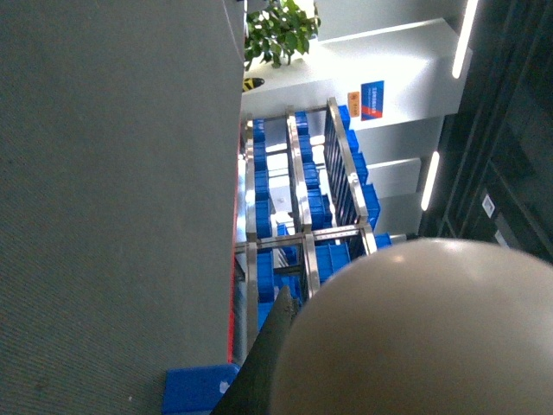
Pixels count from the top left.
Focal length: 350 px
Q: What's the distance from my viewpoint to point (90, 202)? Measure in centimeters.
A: That's 30.5 cm.
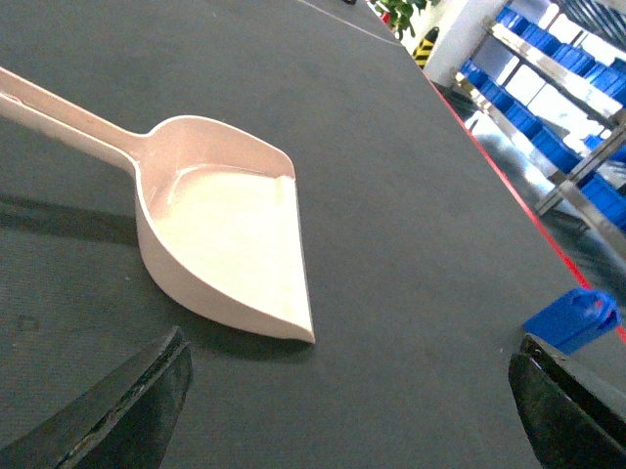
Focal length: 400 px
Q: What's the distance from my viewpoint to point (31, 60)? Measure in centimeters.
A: That's 42.5 cm.
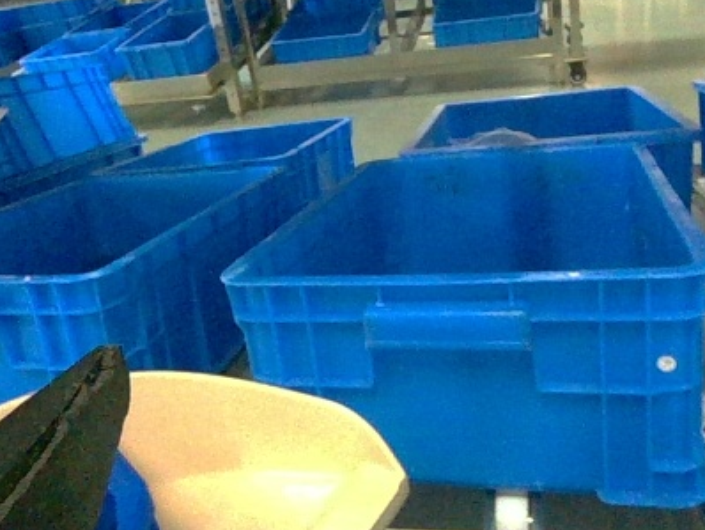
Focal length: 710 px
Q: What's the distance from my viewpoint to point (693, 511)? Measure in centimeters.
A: That's 46.9 cm.
